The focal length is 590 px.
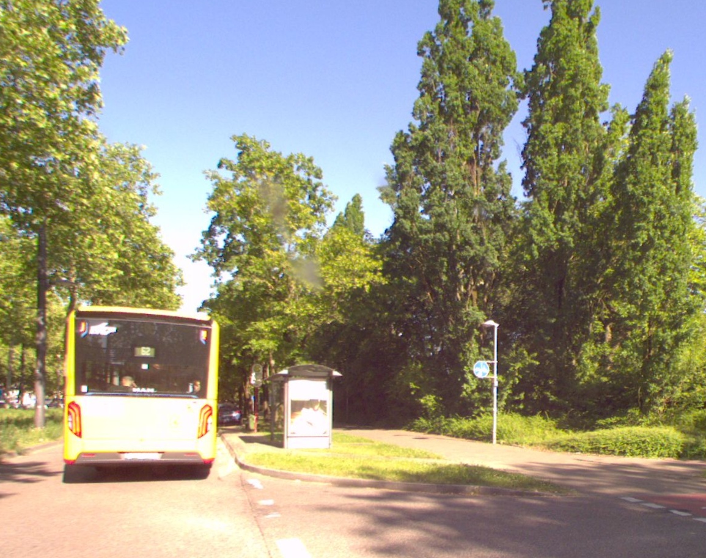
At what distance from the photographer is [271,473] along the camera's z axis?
12.9 m

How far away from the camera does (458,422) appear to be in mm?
25715

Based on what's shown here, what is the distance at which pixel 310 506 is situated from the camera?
28.4ft

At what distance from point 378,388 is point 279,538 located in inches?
1249

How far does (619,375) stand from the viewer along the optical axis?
71.5 feet

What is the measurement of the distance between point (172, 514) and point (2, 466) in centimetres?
933

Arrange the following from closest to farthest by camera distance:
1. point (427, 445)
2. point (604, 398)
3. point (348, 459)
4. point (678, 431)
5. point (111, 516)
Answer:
point (111, 516), point (348, 459), point (678, 431), point (427, 445), point (604, 398)

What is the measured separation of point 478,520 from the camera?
7.15 metres

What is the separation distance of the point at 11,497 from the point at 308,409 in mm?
10117

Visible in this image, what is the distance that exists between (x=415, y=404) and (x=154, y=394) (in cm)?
2209

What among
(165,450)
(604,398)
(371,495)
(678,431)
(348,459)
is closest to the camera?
(371,495)

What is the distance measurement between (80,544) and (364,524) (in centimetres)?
307

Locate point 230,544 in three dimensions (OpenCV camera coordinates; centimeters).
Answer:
(-132, 283, 641)

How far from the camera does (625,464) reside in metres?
13.8

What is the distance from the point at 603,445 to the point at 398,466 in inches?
304

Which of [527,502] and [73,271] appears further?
[73,271]

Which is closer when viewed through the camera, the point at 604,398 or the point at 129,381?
the point at 129,381

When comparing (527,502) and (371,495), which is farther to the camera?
(371,495)

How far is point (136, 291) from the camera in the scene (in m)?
40.3

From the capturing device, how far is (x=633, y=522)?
674cm

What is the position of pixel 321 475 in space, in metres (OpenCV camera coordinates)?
(-0.61, 3.88, 11.78)

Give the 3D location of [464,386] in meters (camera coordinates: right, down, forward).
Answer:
(5.00, 4.66, 25.86)

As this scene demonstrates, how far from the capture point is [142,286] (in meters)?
34.5
